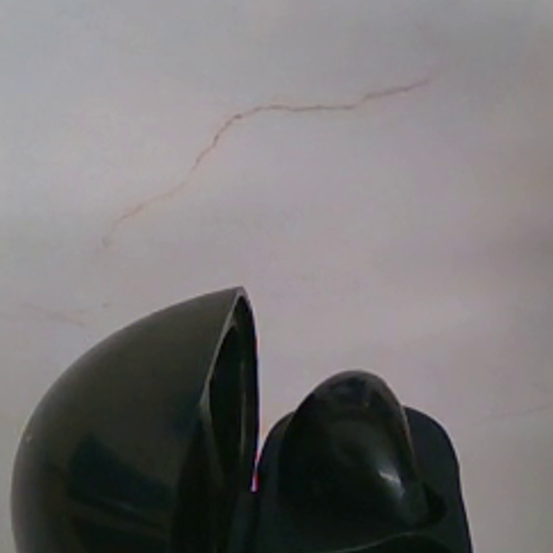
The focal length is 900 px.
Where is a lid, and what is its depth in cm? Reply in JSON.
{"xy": [137, 454], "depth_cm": 6.8}
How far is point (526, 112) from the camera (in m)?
0.301
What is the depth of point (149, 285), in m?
0.227
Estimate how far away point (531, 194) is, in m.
0.278
